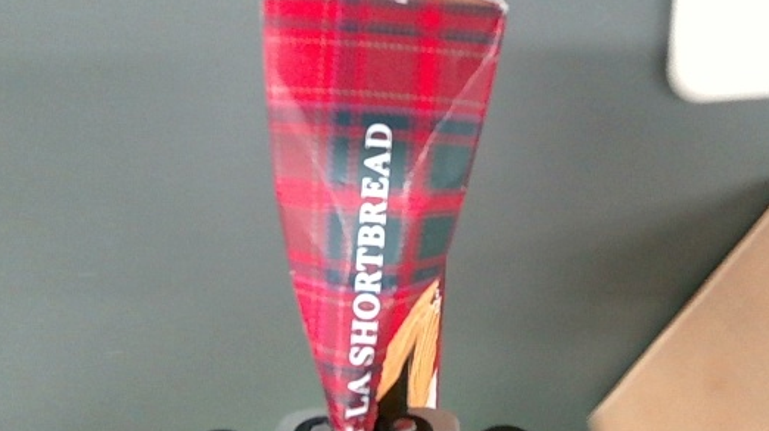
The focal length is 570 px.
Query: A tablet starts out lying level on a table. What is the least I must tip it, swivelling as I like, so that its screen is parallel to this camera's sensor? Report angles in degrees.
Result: 28
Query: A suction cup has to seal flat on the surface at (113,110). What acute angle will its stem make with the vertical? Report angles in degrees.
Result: 0
